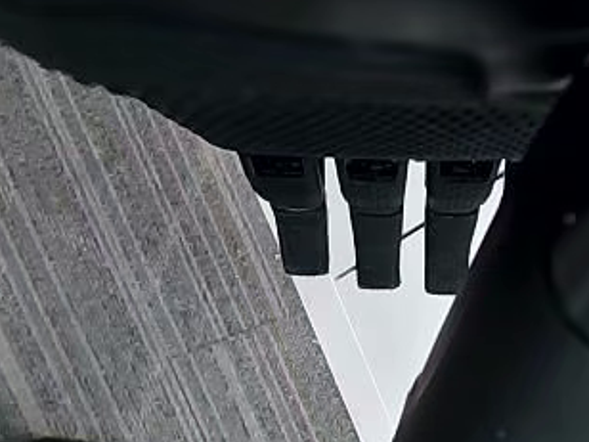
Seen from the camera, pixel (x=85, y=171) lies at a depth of 630 millimeters.
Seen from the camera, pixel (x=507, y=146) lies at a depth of 81 millimeters.
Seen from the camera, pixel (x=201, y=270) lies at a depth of 632 millimeters.
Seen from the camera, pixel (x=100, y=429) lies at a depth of 557 millimeters.
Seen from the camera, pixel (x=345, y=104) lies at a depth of 77 millimeters.
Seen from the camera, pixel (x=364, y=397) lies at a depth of 584 millimeters.
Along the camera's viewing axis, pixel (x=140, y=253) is 619 millimeters out.
